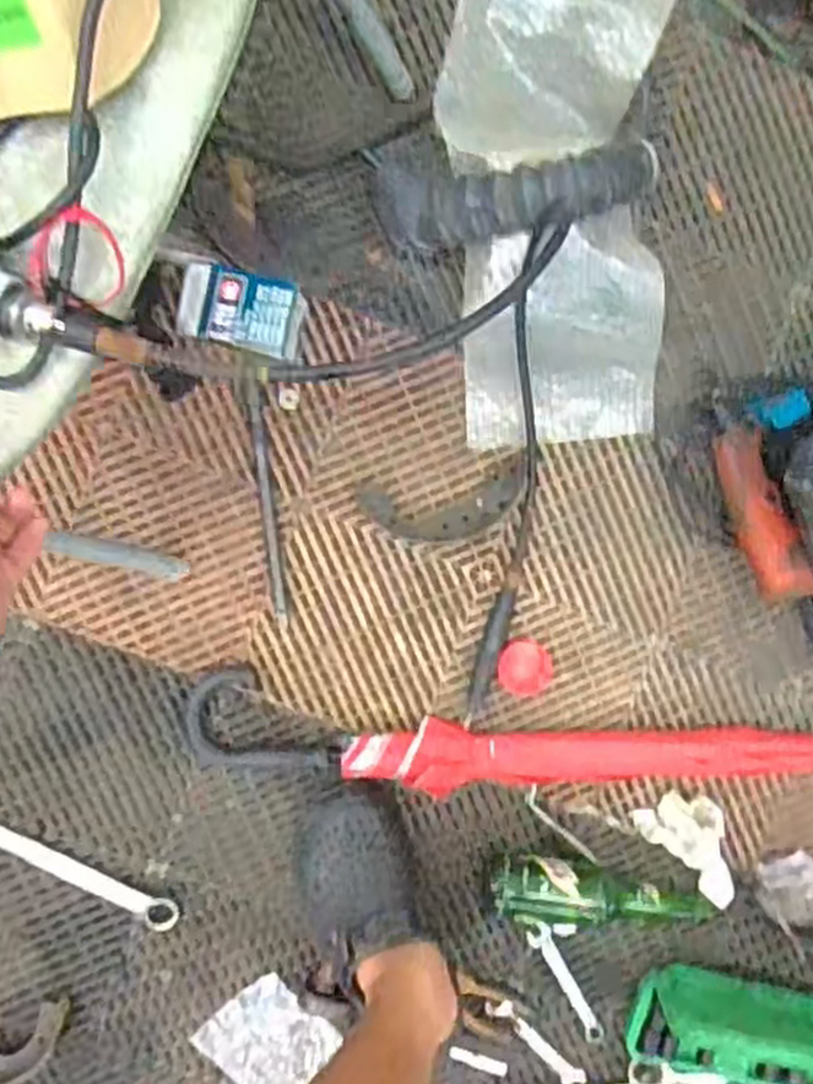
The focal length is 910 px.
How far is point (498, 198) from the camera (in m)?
0.75
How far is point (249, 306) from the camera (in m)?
0.82
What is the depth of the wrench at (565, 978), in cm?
99.1
